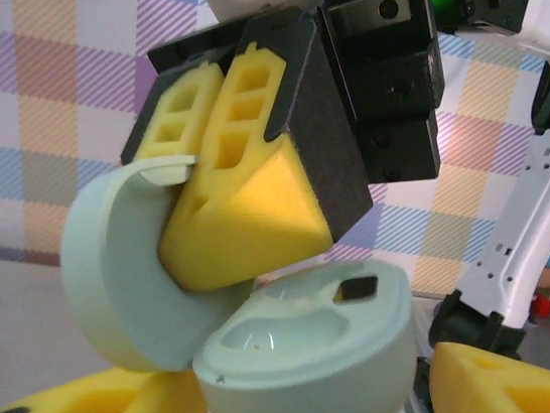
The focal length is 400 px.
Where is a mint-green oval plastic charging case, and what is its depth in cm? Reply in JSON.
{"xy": [303, 369], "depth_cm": 5.8}
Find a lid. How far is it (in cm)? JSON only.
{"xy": [146, 325], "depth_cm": 6.8}
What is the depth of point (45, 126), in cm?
63.3
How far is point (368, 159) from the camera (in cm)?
14.2
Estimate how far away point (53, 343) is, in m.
0.465
